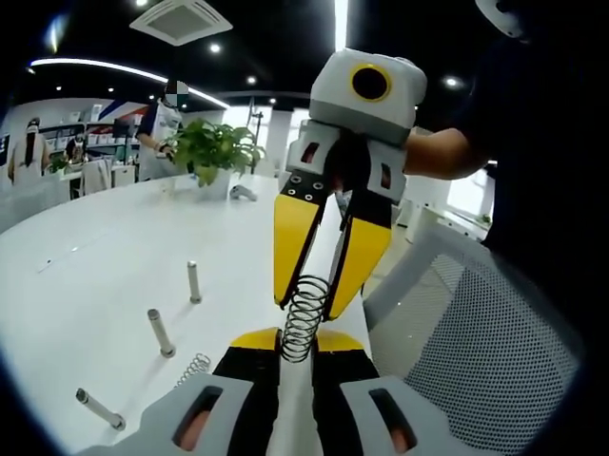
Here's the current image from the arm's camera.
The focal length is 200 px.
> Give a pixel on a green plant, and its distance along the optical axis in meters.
[214, 146], 0.654m
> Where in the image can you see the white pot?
[217, 183]
